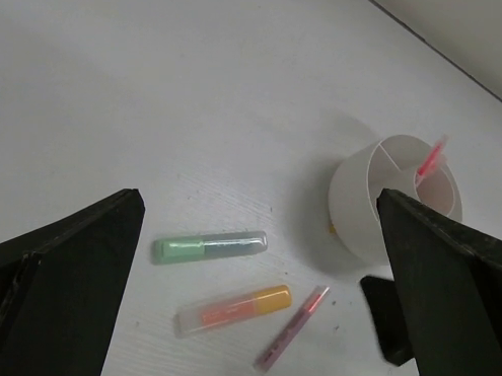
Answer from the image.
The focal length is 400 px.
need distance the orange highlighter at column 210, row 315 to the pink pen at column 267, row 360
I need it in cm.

7.9 cm.

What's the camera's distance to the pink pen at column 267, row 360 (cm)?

39.8 cm.

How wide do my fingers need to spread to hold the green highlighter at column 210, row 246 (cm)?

2.4 cm.

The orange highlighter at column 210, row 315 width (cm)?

2.3 cm.

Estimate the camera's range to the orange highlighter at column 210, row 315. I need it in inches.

14.9 in.

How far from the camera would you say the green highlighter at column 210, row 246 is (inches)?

15.6 in.

